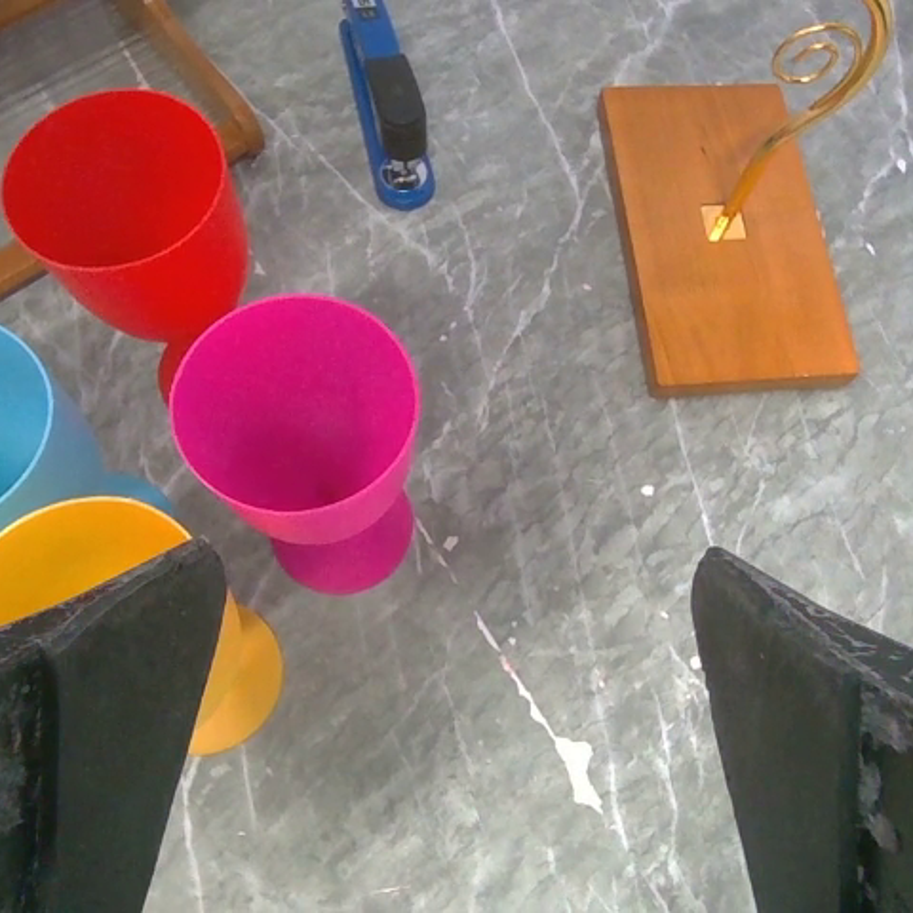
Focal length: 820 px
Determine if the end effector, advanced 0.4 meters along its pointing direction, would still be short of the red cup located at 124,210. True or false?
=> False
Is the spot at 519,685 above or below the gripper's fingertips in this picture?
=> Below
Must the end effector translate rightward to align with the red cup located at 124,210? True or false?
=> False
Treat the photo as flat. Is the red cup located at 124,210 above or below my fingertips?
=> Above
